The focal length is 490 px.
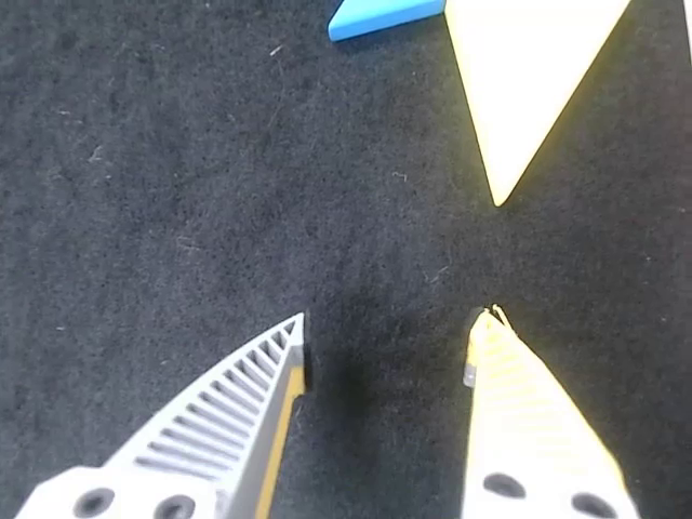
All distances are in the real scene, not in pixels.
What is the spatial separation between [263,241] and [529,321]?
76mm

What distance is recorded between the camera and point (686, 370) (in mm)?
128

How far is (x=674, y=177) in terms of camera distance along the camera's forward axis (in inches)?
5.25

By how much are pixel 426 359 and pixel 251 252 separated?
0.057 metres

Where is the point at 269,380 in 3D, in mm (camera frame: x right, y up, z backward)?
(-13, -26, -102)

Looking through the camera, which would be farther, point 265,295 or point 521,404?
point 265,295

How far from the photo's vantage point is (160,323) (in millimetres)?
141

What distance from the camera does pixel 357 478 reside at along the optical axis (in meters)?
0.132

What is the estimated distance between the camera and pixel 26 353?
0.144 metres

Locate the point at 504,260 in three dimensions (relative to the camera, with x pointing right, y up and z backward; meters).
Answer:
(0.046, -0.002, -0.135)

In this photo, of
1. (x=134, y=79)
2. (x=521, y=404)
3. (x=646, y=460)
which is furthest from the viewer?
(x=134, y=79)

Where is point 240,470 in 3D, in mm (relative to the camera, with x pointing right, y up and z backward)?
(-15, -35, -79)

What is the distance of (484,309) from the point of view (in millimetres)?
134

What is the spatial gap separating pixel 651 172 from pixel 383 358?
0.291ft

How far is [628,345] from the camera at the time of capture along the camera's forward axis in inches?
5.11

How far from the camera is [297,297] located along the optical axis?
5.45 inches

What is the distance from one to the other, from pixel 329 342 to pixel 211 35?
3.88 inches

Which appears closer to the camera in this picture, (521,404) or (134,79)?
(521,404)

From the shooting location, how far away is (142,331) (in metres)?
0.141

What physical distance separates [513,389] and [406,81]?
0.090 meters

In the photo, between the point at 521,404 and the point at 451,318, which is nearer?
the point at 521,404

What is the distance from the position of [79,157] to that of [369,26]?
0.095 m

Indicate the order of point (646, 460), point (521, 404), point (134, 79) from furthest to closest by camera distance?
point (134, 79) → point (646, 460) → point (521, 404)
